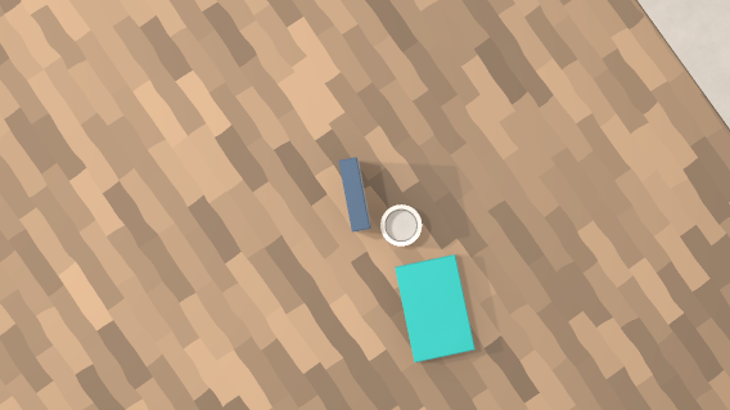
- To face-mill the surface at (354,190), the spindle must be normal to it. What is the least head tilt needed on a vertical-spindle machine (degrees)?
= 1
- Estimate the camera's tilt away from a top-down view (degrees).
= 2
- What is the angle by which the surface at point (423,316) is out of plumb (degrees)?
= 90
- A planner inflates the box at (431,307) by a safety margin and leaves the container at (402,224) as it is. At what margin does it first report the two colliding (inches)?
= 0.5
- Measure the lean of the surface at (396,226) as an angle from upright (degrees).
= 90
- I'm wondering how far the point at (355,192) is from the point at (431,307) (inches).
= 4.0
